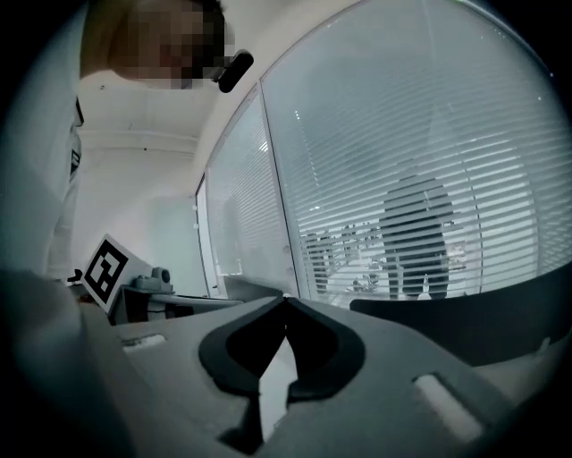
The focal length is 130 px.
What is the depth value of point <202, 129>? Depth: 169.4 cm.
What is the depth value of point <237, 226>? Depth: 83.5 cm.
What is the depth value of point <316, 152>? Depth: 41.2 cm.
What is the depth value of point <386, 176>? Depth: 27.7 cm.
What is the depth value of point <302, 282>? Depth: 49.3 cm.
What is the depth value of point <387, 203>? Depth: 28.3 cm.
